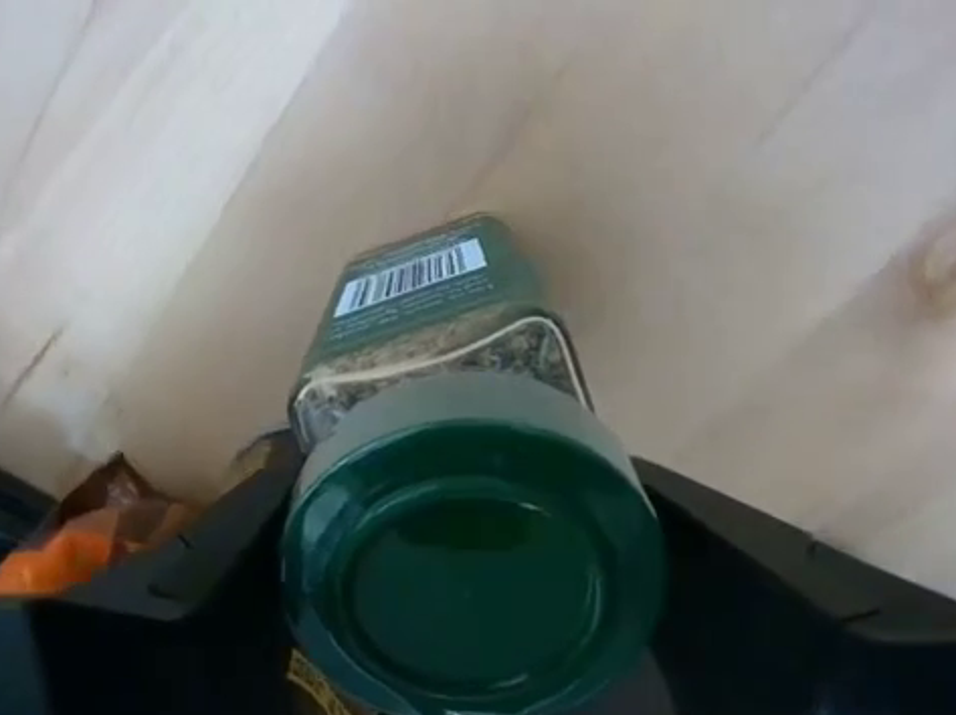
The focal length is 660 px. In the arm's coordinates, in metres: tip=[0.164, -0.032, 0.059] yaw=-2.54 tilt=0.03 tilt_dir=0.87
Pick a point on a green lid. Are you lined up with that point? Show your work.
Green lid: at (475, 574)
Where the gripper would land: (448, 484)
Error right in the image ≈ 0.001 m
Error up in the image ≈ 0.008 m (measured parallel to the ground, though from here the point appears below the landing spot)
Image right, in the arm's axes = (cos(yaw), sin(yaw)) = (cos(-2.54), sin(-2.54)) = (-0.824, -0.566)
Image up, in the arm's axes = (-sin(yaw), cos(yaw)) = (0.566, -0.824)
Move = error right * image right + error up * image up = 0.001 * (-0.824, -0.566) + 0.008 * (0.566, -0.824) = (0.004, -0.007) m
New position = tip + move = (0.164, -0.032) + (0.004, -0.007) = (0.168, -0.039) m
Distance to move = sqrt(0.004^2 + (-0.007)^2) = 0.008 m
Lined up (within 0.02 m)? 0.008 < 0.02, so yes
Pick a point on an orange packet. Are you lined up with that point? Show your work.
Orange packet: at (67, 546)
Where the gripper would land: (448, 484)
Error right in the image ≈ -0.090 m
Error up in the image ≈ -0.039 m
Image right, in the arm's axes = (cos(yaw), sin(yaw)) = (cos(-2.54), sin(-2.54)) = (-0.824, -0.566)
Image up, in the arm's axes = (-sin(yaw), cos(yaw)) = (0.566, -0.824)
Move = error right * image right + error up * image up = -0.090 * (-0.824, -0.566) + (-0.039) * (0.566, -0.824) = (0.052, 0.083) m
New position = tip + move = (0.164, -0.032) + (0.052, 0.083) = (0.216, 0.051) m
Distance to move = sqrt(0.052^2 + 0.083^2) = 0.098 m
Lined up (within 0.02 m)? 0.098 >= 0.02, so no
